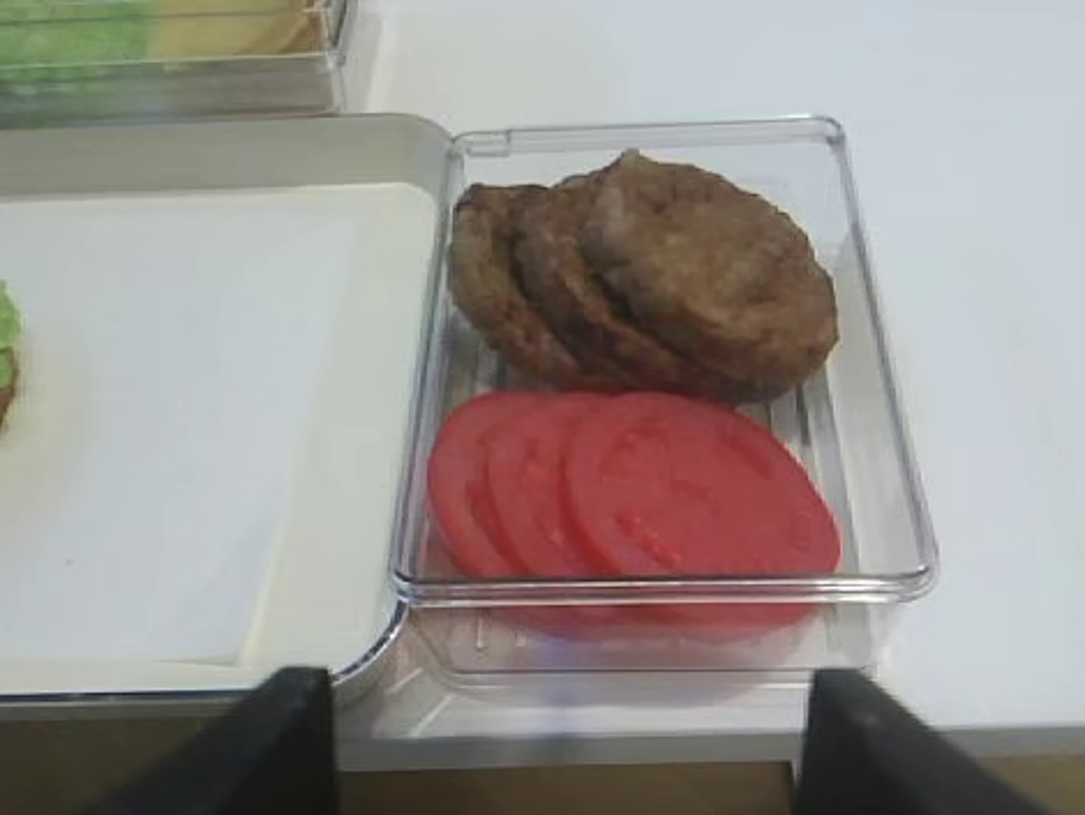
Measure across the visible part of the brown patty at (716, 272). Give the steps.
Real size ≈ 8.6 cm
Opposite edges: (595, 199), (834, 343)
Size in pixels = √((834 - 595)² + (343 - 199)²) = 279 px
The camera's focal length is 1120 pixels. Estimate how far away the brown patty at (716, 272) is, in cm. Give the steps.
Distance = focal length × real size / size in pixels = 1120 × 8.6 / 279 = 34.5 cm
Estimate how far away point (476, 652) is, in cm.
30.9
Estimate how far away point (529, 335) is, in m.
0.33
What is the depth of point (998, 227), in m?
0.42
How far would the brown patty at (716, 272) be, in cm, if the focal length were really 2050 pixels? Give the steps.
Distance = focal length × real size / size in pixels = 2050 × 8.6 / 279 = 63.2 cm
